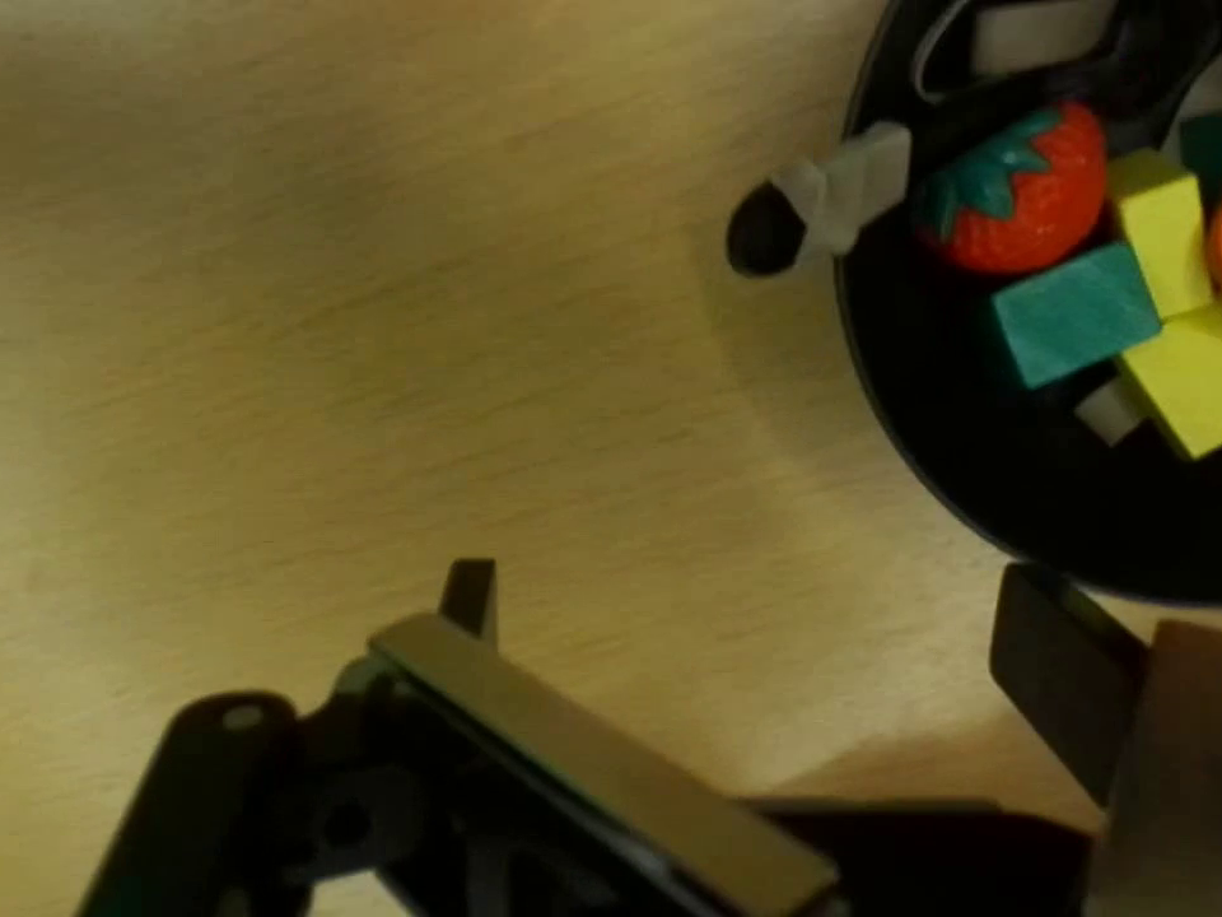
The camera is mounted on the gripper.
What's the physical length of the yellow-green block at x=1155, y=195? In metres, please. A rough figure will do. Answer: It's 0.04 m long.
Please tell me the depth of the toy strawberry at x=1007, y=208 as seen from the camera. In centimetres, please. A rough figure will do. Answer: 20 cm from the camera.
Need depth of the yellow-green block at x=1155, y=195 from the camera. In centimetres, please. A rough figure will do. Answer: That's 21 cm.
